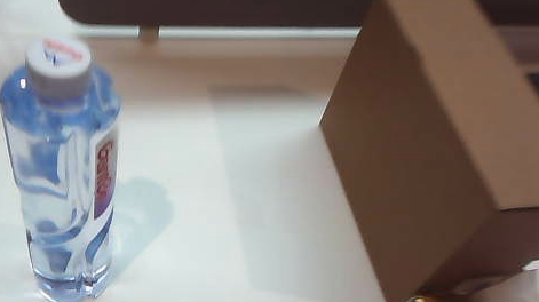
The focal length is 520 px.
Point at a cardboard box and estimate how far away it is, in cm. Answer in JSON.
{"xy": [454, 164], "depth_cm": 37.4}
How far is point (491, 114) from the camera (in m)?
0.386
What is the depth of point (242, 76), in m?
0.630
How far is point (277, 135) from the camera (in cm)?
58.4
